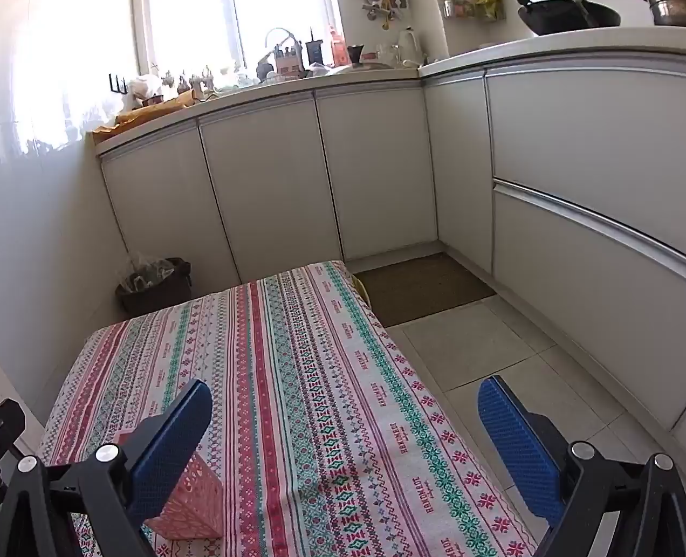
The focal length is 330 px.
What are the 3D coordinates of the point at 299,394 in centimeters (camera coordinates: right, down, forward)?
(-5.6, 14.6, 39.8)

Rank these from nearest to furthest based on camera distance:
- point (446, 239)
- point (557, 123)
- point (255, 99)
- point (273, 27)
point (557, 123)
point (255, 99)
point (446, 239)
point (273, 27)

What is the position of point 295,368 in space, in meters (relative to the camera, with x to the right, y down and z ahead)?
(-0.065, 0.124, 0.443)

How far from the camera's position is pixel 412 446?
296 mm

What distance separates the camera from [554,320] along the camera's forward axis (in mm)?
732

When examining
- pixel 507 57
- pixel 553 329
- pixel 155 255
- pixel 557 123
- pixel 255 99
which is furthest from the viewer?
pixel 155 255

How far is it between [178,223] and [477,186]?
1011 millimetres

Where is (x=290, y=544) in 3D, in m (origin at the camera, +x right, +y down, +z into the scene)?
(-0.047, 0.232, 0.220)

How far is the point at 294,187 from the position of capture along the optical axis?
3.677 feet

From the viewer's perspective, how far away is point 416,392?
1.199 ft

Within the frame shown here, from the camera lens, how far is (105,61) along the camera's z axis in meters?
0.900

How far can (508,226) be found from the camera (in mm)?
841

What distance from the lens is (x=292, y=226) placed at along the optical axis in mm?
1179

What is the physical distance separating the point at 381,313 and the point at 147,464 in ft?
3.383

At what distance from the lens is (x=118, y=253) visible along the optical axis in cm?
99.8

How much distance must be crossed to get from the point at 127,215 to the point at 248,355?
0.899 metres

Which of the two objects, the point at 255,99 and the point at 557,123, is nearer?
the point at 557,123

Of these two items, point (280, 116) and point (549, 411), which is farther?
point (280, 116)

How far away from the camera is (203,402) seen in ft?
0.332

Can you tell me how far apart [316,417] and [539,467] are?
327 mm

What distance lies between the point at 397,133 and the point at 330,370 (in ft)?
3.155

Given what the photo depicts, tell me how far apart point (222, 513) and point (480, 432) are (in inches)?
21.90

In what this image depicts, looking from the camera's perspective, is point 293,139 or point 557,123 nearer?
point 557,123
